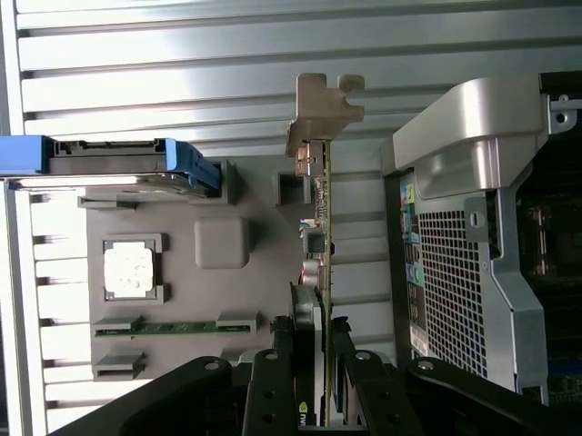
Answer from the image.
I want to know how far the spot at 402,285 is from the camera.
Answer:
About 0.327 m
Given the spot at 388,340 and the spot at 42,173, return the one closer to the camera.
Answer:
The spot at 42,173
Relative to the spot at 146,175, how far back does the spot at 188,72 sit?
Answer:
About 0.153 m
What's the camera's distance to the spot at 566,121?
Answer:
About 0.181 m
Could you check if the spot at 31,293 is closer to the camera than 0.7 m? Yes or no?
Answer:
Yes
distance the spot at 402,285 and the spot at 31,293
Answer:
About 0.354 m
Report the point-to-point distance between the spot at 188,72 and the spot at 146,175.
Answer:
About 0.196 m
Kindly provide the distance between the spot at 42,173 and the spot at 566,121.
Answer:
About 0.272 m
